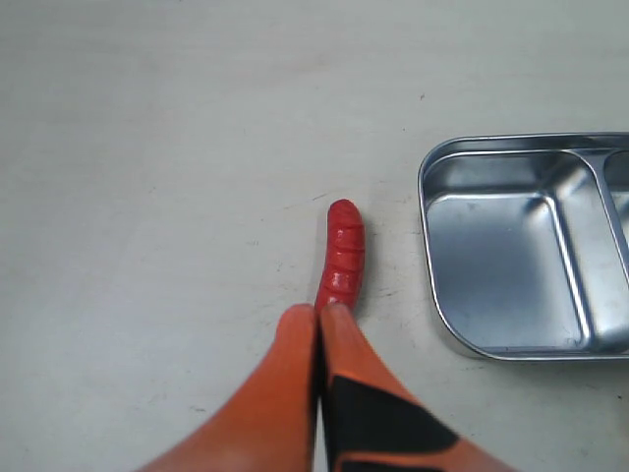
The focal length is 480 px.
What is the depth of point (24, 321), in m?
0.35
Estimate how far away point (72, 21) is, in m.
0.47
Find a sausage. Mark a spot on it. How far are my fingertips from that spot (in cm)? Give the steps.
Where the fingertips would meet: pixel (319, 342), depth ≈ 12.0 cm
Sausage: pixel (342, 257), depth ≈ 33.4 cm
Ahead = object depth − fingertip depth = 33.4 − 12.0 = 21.4 cm
Right of the fingertips ≈ 1.9 cm
Down from the fingertips ≈ -0.2 cm
Distance = √(ahead² + right² + down²) = √(21.4² + 1.9² + (-0.2)²) = 21.5 cm
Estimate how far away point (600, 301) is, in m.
0.33
